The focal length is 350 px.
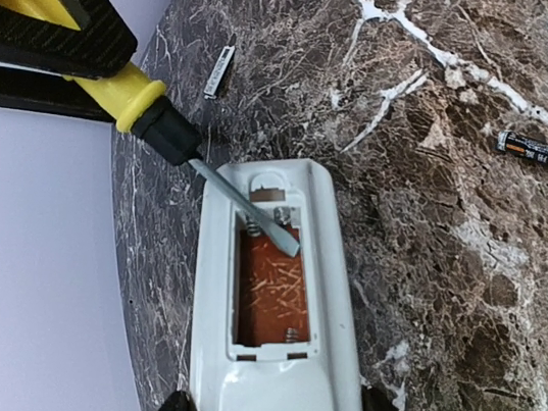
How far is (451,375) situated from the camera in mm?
145

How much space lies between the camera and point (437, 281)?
160 mm

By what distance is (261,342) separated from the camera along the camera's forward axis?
94 mm

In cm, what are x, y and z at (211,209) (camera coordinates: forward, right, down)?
(11.9, -2.1, 0.1)

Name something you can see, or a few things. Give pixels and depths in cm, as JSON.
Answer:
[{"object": "screwdriver", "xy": [151, 118], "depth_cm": 9.2}, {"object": "slim white plastic remote control", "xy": [335, 312], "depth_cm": 9.5}, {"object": "dark marble-patterned table", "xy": [462, 312], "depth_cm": 14.7}, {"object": "small flat grey rectangular cover", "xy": [219, 72], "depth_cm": 34.5}]

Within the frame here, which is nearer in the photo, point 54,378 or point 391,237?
point 391,237

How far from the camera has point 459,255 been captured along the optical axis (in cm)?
15.3

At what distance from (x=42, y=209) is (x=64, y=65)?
66.6 cm

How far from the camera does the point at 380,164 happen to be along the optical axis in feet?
0.64

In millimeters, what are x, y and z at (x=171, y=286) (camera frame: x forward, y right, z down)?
(401, -123, 96)

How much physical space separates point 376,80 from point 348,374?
173 mm

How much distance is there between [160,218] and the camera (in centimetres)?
44.2

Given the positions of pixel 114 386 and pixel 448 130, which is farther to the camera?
pixel 114 386

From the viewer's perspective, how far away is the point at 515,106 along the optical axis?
0.439 feet

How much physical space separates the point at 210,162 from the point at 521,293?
29.5cm

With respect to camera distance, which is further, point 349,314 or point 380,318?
point 380,318

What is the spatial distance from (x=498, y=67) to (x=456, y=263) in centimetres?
10.0

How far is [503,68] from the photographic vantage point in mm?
138
